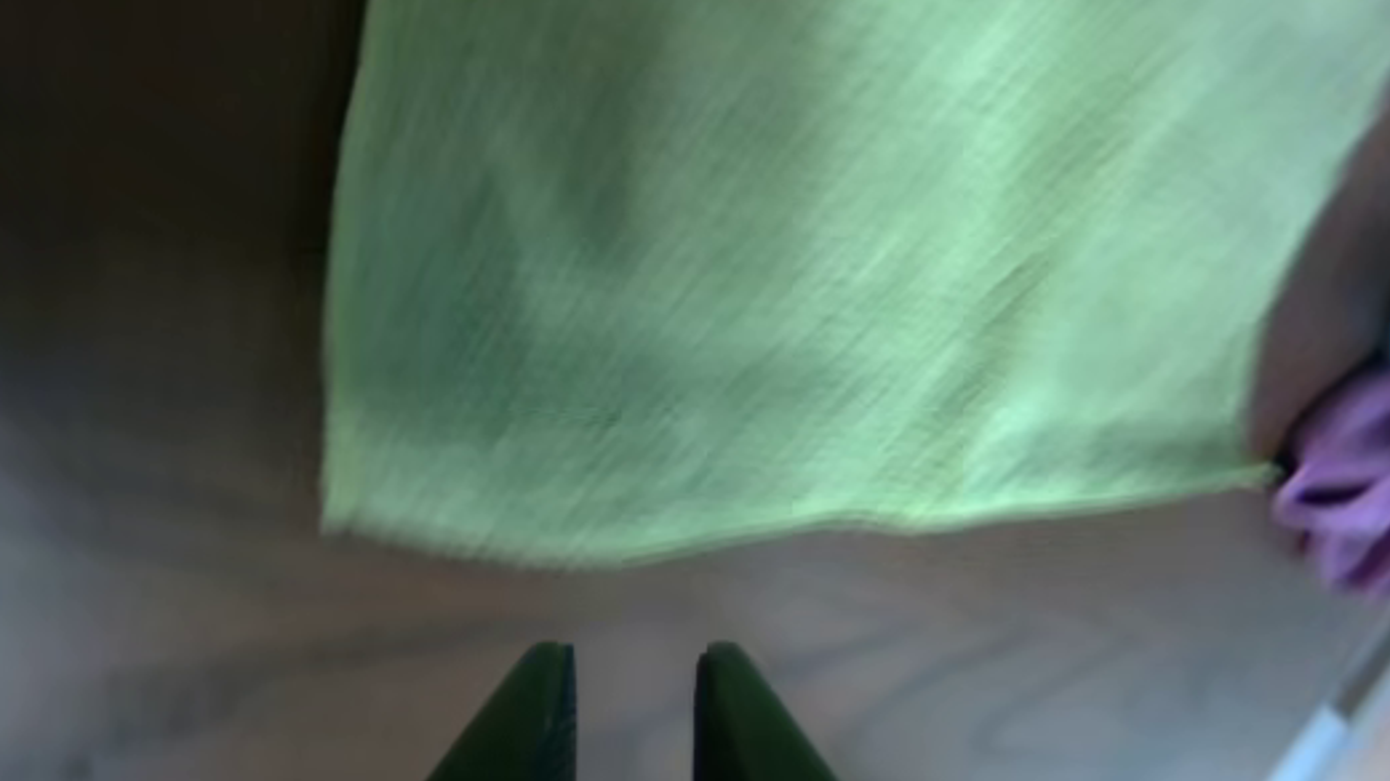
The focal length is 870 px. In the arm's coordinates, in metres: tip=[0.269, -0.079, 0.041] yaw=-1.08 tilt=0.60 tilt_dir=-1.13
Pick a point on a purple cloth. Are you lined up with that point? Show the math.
Purple cloth: pixel (1377, 494)
Spot straight below the gripper: (435, 471)
Gap right in the image ≈ 0.397 m
Gap up in the image ≈ -0.137 m
Image right, in the arm's axes = (cos(yaw), sin(yaw)) = (cos(-1.08), sin(-1.08)) = (0.471, -0.882)
Image up, in the arm's axes = (-sin(yaw), cos(yaw)) = (0.882, 0.471)
Move = gap right * image right + gap up * image up = 0.397 * (0.471, -0.882) + (-0.137) * (0.882, 0.471) = (0.066, -0.415) m
Target = tip + move = (0.269, -0.079) + (0.066, -0.415) = (0.335, -0.494) m
Length of the move = sqrt(0.066^2 + (-0.415)^2) = 0.420 m
Lined up (within 0.02 m)? 0.420 >= 0.02, so no
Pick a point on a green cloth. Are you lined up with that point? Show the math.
Green cloth: pixel (839, 177)
Spot straight below the gripper: (435, 471)
Gap right in the image ≈ 0.077 m
Gap up in the image ≈ 0.035 m
Image right, in the arm's axes = (cos(yaw), sin(yaw)) = (cos(-1.08), sin(-1.08)) = (0.471, -0.882)
Image up, in the arm's axes = (-sin(yaw), cos(yaw)) = (0.882, 0.471)
Move = gap right * image right + gap up * image up = 0.077 * (0.471, -0.882) + 0.035 * (0.882, 0.471) = (0.067, -0.051) m
Target = tip + move = (0.269, -0.079) + (0.067, -0.051) = (0.336, -0.130) m
Length of the move = sqrt(0.067^2 + (-0.051)^2) = 0.084 m
Lined up (within 0.02 m)? 0.084 >= 0.02, so no
